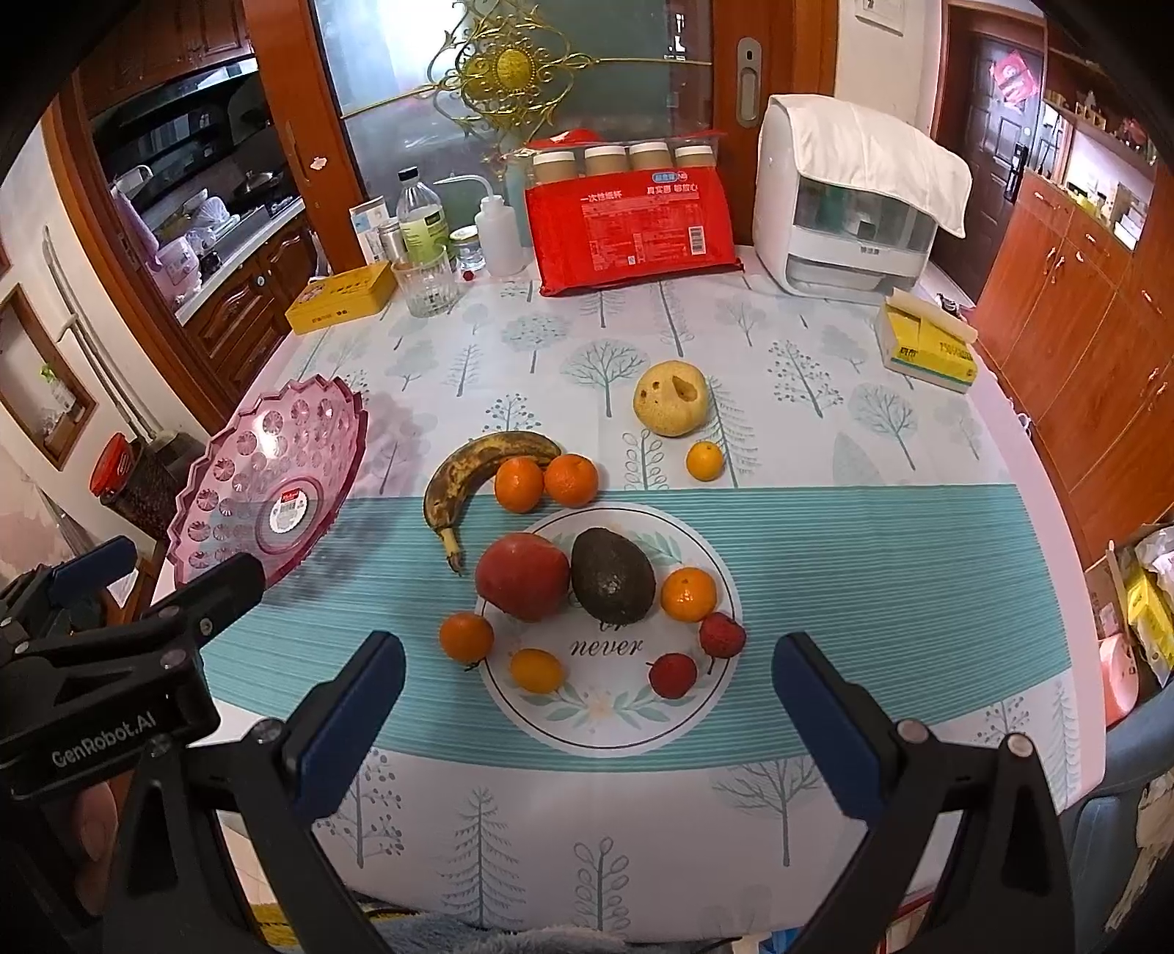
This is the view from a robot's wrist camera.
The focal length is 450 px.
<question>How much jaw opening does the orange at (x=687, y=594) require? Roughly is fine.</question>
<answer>4 centimetres.</answer>
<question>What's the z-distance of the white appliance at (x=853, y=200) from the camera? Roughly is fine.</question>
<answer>40 centimetres.</answer>
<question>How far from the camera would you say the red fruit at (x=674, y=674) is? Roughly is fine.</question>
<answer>27 centimetres.</answer>
